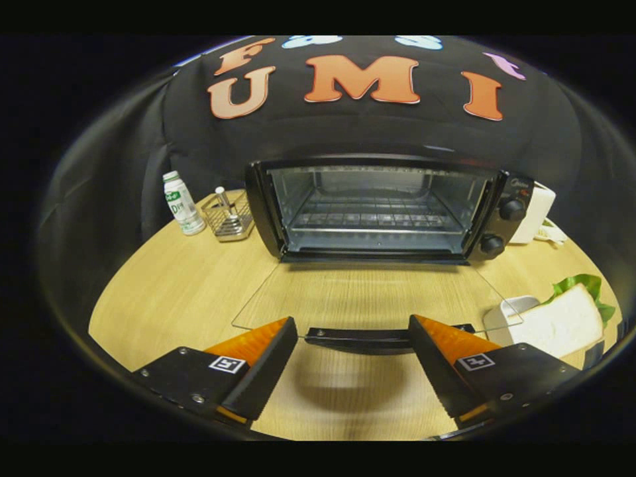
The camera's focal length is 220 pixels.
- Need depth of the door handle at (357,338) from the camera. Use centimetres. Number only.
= 17.8
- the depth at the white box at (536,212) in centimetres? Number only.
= 23.7
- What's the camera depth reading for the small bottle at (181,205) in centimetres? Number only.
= 44.5
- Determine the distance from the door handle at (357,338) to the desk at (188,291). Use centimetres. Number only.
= 30.3
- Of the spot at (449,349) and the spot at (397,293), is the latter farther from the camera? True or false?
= True.
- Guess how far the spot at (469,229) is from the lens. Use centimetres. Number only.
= 24.1
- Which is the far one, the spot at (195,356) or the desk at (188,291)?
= desk at (188,291)
